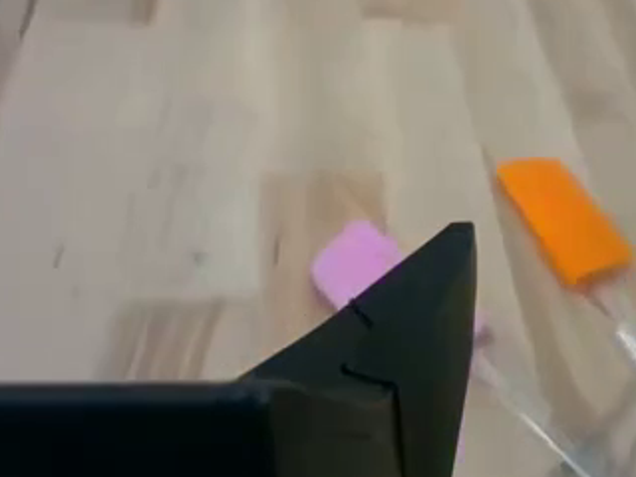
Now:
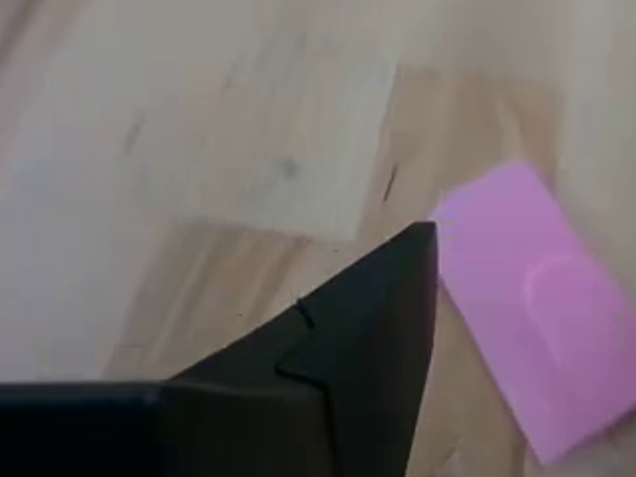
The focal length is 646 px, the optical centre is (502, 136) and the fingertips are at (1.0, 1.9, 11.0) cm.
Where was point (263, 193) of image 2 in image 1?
[182, 277]
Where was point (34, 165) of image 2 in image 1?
out of view
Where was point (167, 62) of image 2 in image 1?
[73, 199]
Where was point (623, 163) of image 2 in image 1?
[427, 213]
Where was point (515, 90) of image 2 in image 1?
[347, 177]
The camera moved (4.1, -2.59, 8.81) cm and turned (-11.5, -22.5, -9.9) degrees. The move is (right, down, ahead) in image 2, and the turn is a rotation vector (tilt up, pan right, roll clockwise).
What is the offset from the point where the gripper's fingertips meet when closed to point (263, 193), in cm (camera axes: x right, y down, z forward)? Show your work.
Same point in image 1: (182, 277)
Lens distortion: small
Corrected for the turn = (182, 277) rotated by (11.5, 22.5, 9.9) degrees = (455, 107)
Disparity in x = 455 - 263 = 192 px
Pixels from centre = 455 - 502 = -47 px
Depth = (focal length · move right - pixels from centre · move ahead) / disparity = (646 · 4.1 - (-47) · 8.81) / 192 = (2648.6 - (-414.07)) / 192 = 3062.67 / 192 = 16.0 cm
Right of the camera = (x - centre x) · depth / focal length = (263 - 502) · 16.0 / 646 = -5.9 cm
Down from the camera = (y - centre y) · depth / focal length = (193 - 136) · 16.0 / 646 = 1.4 cm
Offset = (right, down, depth) - fingertips = (-5.9, 1.4, 16.0) - (1.0, 1.9, 11.0) = (-6.9, -0.5, 5.0) cm
Between the fingers? no
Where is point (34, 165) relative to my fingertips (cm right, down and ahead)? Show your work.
Same point in image 1: out of view, so can't triangulate
Depth by eye ≈ 16.2 cm
Right of the camera ≈ -11.9 cm
Down from the camera ≈ 0.8 cm
Offset = (right, down, depth) - fingertips = (-11.9, 0.8, 16.2) - (1.0, 1.9, 11.0) = (-12.9, -1.1, 5.2) cm
Between the fingers? no
